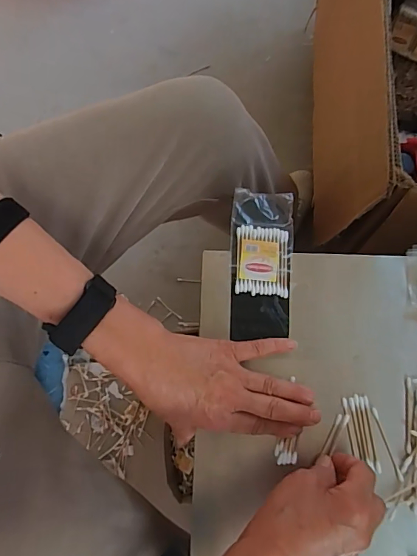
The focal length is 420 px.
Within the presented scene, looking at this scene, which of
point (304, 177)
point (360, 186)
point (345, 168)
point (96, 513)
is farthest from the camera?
point (304, 177)

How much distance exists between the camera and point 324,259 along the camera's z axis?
44.6cm

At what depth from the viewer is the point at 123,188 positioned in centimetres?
43.2

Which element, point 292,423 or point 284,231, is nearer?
point 292,423

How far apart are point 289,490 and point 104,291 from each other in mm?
217

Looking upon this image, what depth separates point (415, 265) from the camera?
438 millimetres

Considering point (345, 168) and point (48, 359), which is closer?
point (48, 359)

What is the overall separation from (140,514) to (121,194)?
341 millimetres

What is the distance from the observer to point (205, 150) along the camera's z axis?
462mm

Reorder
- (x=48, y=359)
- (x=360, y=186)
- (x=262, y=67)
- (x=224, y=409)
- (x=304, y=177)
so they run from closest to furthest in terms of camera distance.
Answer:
1. (x=224, y=409)
2. (x=48, y=359)
3. (x=360, y=186)
4. (x=304, y=177)
5. (x=262, y=67)

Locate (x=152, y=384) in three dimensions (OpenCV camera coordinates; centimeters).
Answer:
(-4.6, 8.8, 35.4)

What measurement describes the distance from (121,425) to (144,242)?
387mm

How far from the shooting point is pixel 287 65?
103.0cm

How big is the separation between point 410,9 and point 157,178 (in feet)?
2.144

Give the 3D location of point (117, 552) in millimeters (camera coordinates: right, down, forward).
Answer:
(-87, 267, 419)

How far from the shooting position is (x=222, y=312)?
449 mm

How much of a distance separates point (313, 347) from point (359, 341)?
4.8 centimetres

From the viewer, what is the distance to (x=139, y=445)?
34.19 inches

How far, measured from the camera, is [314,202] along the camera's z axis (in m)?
0.813

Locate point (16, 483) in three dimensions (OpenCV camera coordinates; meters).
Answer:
(-0.167, 0.180, 0.380)

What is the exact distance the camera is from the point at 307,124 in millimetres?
941

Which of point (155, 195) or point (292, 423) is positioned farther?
point (155, 195)

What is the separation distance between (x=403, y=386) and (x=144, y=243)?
65.1 cm
